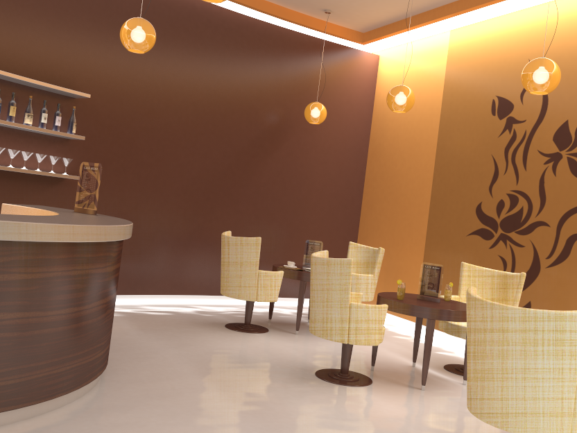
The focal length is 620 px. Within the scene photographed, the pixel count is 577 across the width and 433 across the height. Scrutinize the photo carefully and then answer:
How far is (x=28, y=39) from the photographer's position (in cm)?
608

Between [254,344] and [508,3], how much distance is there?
457 centimetres

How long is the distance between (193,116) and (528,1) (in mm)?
4087

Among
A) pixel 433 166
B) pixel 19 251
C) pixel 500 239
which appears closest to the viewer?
pixel 19 251

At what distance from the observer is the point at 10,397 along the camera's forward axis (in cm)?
331

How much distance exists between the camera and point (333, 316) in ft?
15.9

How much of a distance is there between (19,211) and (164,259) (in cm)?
278

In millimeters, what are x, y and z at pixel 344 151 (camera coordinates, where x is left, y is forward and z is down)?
(-819, 8983, -951)

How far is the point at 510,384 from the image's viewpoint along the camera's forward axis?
10.3 ft

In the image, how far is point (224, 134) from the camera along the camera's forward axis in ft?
26.2

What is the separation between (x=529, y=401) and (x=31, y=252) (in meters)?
2.69

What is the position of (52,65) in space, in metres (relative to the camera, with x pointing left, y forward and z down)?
(2.44, 6.33, -1.56)

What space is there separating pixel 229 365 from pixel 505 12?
16.4 feet

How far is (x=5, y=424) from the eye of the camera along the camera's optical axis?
334 centimetres

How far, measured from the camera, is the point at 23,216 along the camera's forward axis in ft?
11.9

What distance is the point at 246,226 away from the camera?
8.27m

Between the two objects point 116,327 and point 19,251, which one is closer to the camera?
point 19,251

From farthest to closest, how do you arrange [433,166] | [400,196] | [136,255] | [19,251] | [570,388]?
[400,196] > [433,166] > [136,255] > [19,251] > [570,388]

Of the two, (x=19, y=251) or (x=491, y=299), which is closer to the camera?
(x=19, y=251)

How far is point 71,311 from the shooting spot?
3628 millimetres

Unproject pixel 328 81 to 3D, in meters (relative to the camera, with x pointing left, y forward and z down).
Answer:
(-0.57, 8.77, -1.94)

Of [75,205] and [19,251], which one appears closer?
[19,251]

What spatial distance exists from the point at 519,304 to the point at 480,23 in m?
3.39
